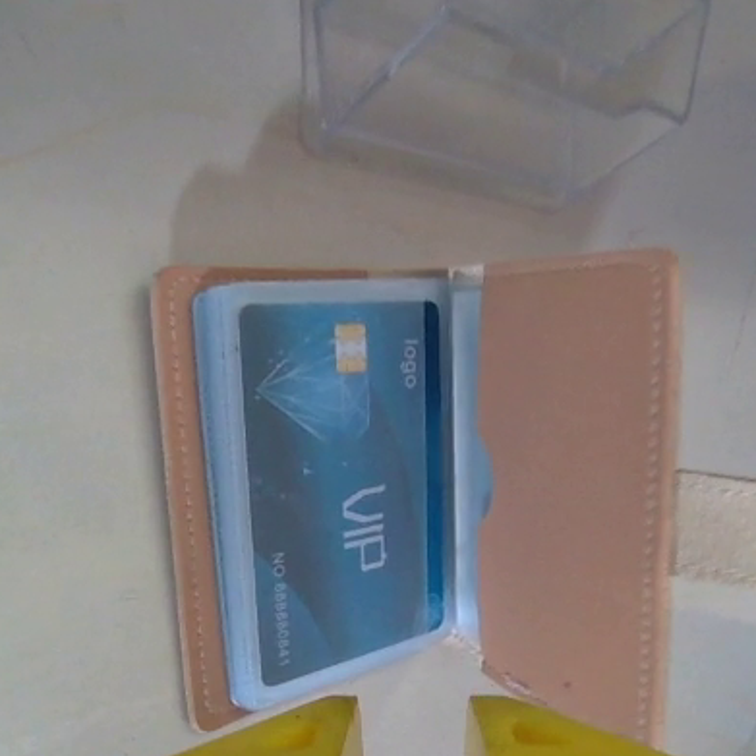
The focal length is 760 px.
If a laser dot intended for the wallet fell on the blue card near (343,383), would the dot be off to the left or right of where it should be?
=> left
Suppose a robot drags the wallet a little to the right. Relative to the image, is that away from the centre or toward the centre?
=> away from the centre
